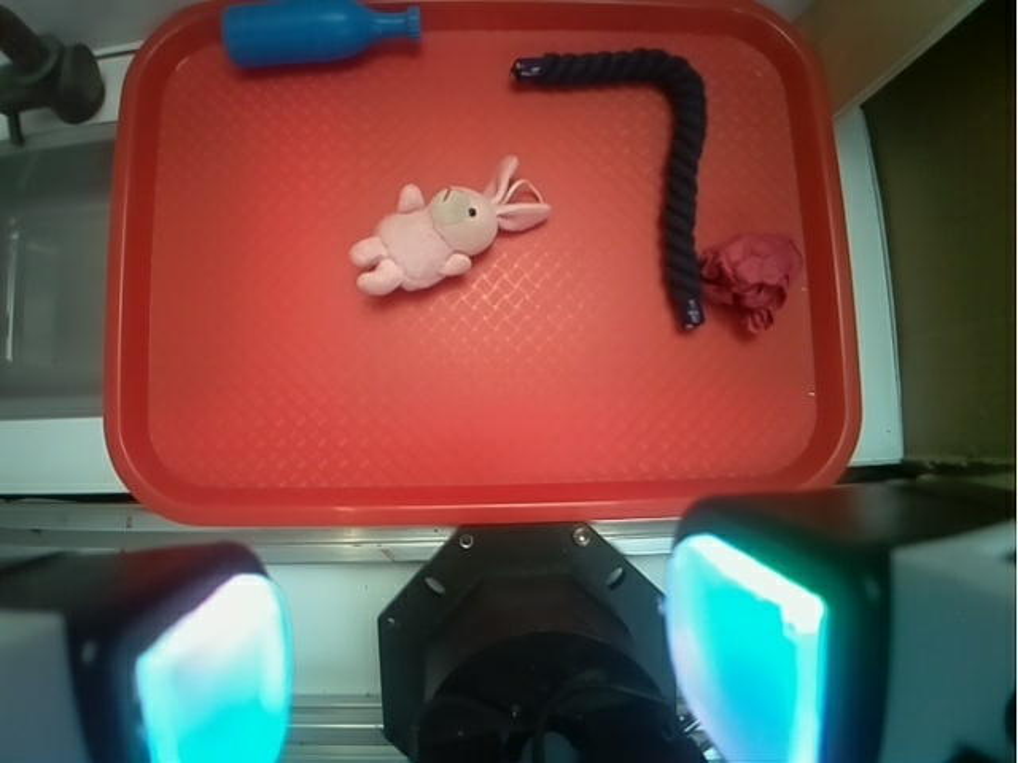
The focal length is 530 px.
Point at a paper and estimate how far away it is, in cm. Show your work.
Pixel: (751, 282)
Edge pixels: (706, 248), (786, 294)
Apparent size = sqrt((786 - 706)^2 + (294 - 248)^2) = 92 px
True size: about 4.8 cm
Depth = focal length * true size / apparent size = 530 * 4.8 / 92 = 27.7 cm
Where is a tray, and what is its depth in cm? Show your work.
Pixel: (400, 399)
Edge pixels: (108, 263), (848, 263)
Apparent size = 848 - 108 = 740 px
True size: about 41.2 cm
Depth = focal length * true size / apparent size = 530 * 41.2 / 740 = 29.5 cm
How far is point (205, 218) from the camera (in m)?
0.293
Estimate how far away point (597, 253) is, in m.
0.297
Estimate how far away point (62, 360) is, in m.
0.290
